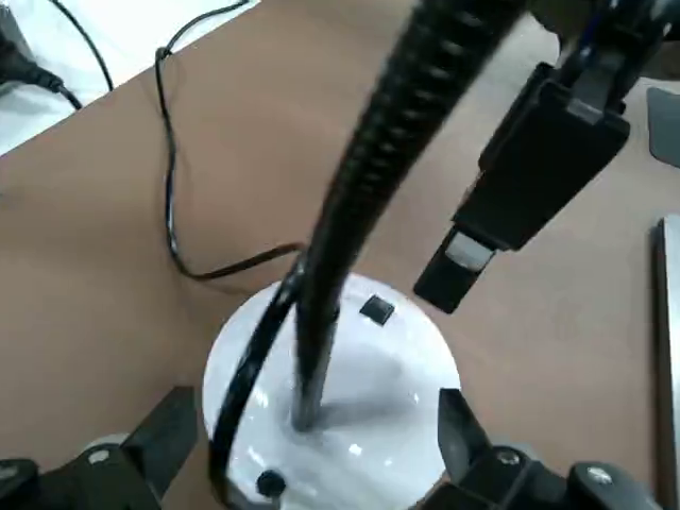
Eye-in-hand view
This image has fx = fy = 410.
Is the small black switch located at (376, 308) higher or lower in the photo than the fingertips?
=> The small black switch located at (376, 308) is higher in the photo.
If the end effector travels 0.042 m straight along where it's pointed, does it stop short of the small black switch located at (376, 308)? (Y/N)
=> Y.
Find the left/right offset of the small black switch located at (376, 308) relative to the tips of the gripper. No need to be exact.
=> For the small black switch located at (376, 308): 3 cm right.
